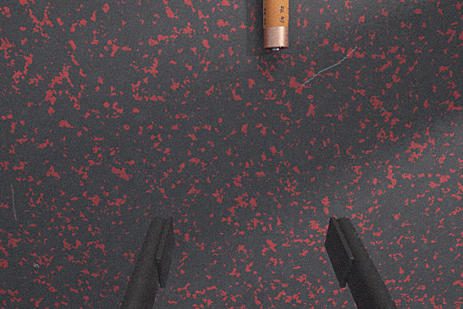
how much further forward from the fingertips to the surface at (171, 146) Answer: It's 0.067 meters.
For the TCP to reach the surface at (326, 266), what translation is needed in the TCP frame? Answer: About 0.062 meters to the right, 0.083 meters down and 0.048 meters forward.
Can you confirm the surface at (171, 146) lies to the right of the end effector? Answer: nope
vertical offset of the surface at (171, 146) from the tool axis in the gripper frame? Answer: Should be 0.008 meters up.
